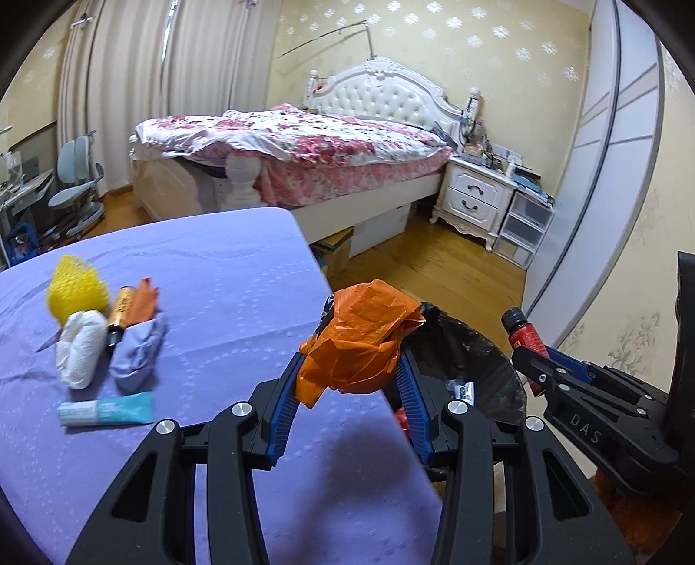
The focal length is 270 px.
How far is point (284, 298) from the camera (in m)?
0.234
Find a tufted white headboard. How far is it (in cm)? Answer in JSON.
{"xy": [380, 87], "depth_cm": 193.0}
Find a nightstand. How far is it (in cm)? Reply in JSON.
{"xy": [474, 199], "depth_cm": 165.8}
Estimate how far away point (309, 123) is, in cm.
124.4
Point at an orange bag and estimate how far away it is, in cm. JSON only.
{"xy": [353, 356], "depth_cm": 10.0}
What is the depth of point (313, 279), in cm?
26.0
